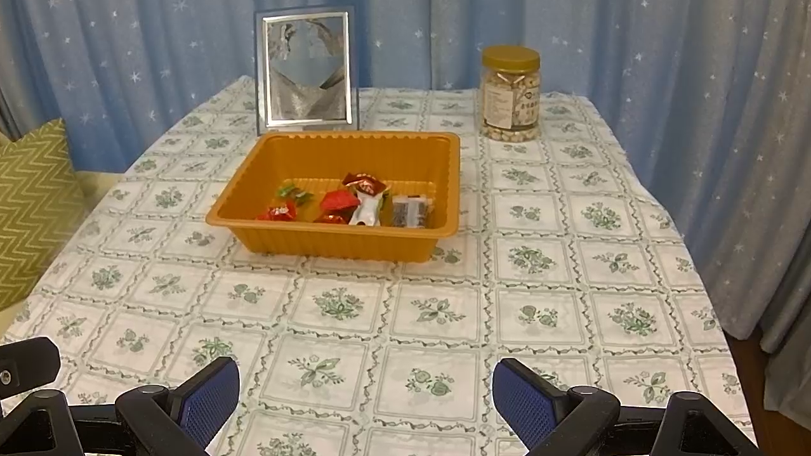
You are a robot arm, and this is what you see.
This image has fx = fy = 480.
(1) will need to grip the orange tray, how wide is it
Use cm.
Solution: 27.4
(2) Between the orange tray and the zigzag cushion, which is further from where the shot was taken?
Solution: zigzag cushion
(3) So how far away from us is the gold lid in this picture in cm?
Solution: 67.2
